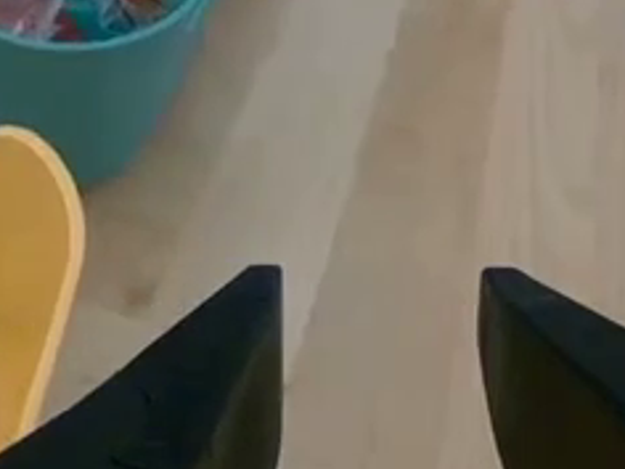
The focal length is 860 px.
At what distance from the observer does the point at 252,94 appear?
32.3cm

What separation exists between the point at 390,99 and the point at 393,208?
0.184ft

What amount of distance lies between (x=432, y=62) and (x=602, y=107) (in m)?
0.077

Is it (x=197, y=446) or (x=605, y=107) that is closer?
(x=197, y=446)

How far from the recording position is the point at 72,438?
2.53 inches

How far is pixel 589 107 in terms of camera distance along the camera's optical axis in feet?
1.200

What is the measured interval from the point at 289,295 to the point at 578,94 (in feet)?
0.572

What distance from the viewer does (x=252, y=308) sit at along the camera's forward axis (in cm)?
9.1

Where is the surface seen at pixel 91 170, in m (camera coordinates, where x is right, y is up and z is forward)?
(-0.068, 0.020, 0.263)

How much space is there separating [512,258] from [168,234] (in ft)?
0.396

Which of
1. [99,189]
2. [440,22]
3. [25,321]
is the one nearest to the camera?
[25,321]

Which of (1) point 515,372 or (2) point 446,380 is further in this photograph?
(2) point 446,380

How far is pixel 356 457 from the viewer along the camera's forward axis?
9.76 inches

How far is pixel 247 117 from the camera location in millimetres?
315

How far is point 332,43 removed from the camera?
0.351 metres

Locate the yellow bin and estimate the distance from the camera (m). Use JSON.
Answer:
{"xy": [6, 200], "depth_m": 0.193}

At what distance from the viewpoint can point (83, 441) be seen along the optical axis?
6.4 cm

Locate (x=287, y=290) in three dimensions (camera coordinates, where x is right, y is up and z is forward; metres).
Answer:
(-0.008, -0.017, 0.275)
